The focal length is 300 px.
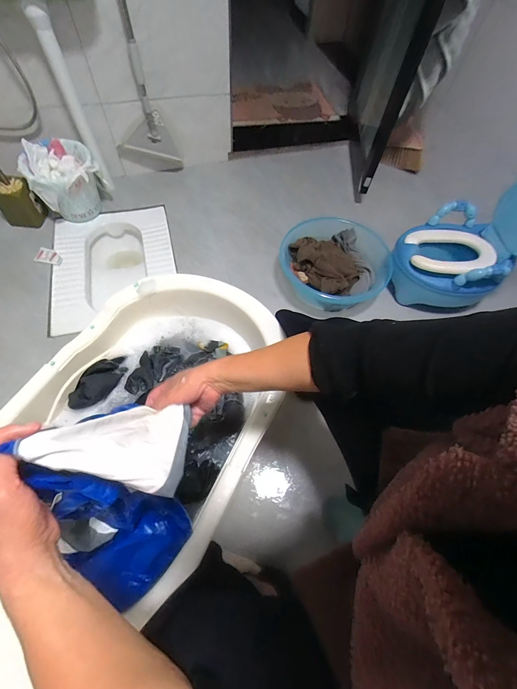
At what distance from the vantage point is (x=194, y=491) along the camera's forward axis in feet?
2.17

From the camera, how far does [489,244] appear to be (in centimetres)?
96.8

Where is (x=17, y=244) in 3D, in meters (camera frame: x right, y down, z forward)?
(-0.969, -0.402, 1.199)

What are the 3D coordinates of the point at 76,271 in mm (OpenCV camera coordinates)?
(-668, -268, 1094)

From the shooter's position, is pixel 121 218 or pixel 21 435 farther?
pixel 121 218

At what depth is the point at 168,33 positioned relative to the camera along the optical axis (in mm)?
1103

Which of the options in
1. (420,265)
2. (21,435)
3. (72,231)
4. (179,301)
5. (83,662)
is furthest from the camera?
(72,231)

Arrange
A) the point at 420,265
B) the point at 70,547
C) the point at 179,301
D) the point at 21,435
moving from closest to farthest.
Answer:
the point at 21,435 → the point at 70,547 → the point at 179,301 → the point at 420,265

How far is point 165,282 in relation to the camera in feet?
2.63

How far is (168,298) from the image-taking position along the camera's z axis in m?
0.82

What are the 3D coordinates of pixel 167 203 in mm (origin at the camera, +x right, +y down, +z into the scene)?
(-386, -598, 1262)

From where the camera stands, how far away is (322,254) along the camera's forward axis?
3.374 feet

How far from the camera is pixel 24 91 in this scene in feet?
3.31

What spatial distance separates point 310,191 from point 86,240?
3.484 feet

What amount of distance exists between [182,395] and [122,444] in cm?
12.2

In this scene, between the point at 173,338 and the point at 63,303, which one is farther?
the point at 63,303

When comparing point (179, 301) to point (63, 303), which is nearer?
point (179, 301)

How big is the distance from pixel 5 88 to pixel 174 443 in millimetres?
1376

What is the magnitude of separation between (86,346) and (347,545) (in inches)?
27.74

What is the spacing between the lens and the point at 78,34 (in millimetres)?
951

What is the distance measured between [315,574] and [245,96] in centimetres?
206.4

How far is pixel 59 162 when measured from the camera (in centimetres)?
109.8

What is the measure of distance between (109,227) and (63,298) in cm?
39.3
